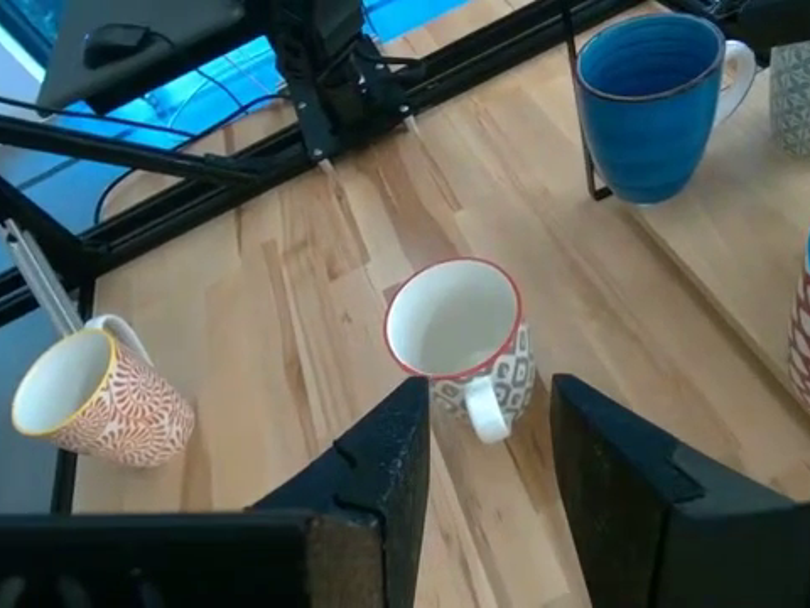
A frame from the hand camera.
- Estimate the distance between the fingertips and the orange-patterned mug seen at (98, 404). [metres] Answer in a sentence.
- Measured from the fingertips, the orange-patterned mug seen at (98, 404) is 0.374m away.
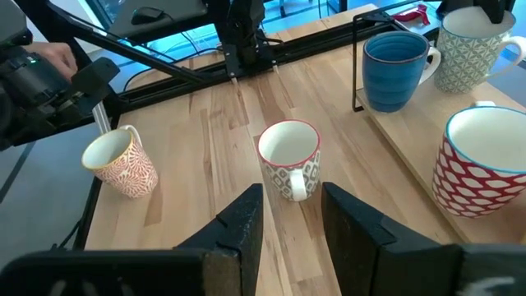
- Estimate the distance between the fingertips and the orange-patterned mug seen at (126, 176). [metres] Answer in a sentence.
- Measured from the fingertips, the orange-patterned mug seen at (126, 176) is 0.403m away.
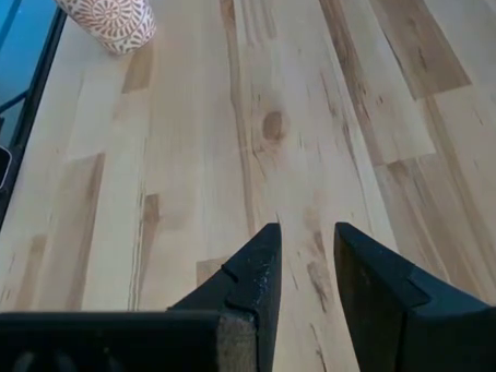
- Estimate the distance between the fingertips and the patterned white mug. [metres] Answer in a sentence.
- Measured from the fingertips, the patterned white mug is 0.346m away.
